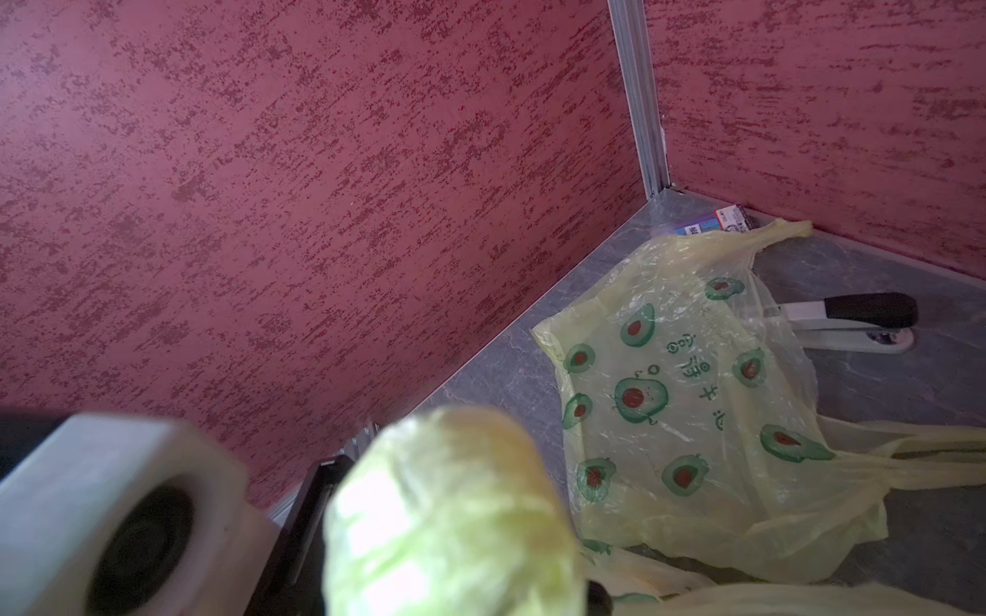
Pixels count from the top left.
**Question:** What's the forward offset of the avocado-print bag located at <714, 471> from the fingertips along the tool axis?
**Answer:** Roughly 0.189 meters.

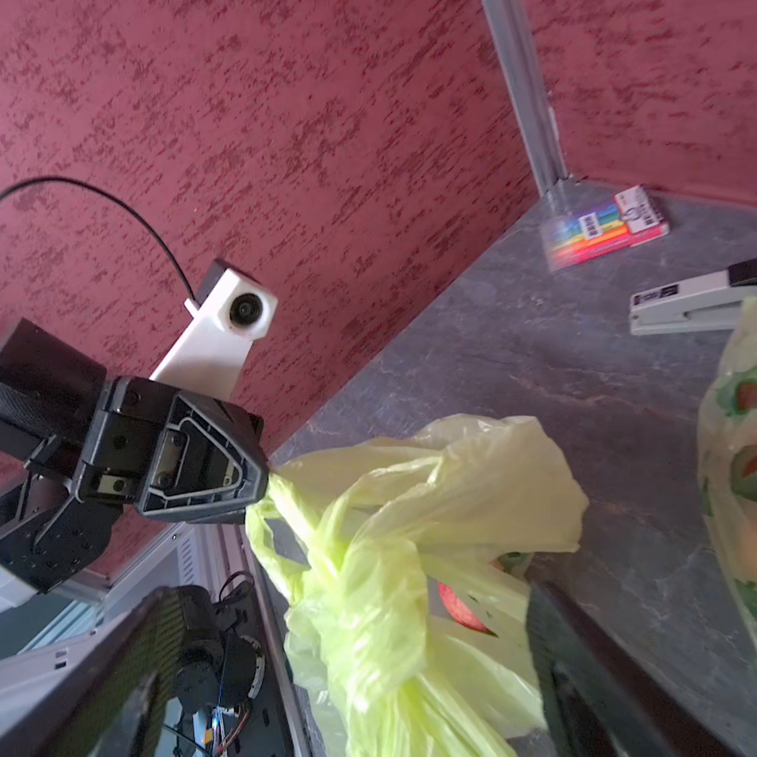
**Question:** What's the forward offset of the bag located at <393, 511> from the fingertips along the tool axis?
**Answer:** Roughly 0.060 meters.

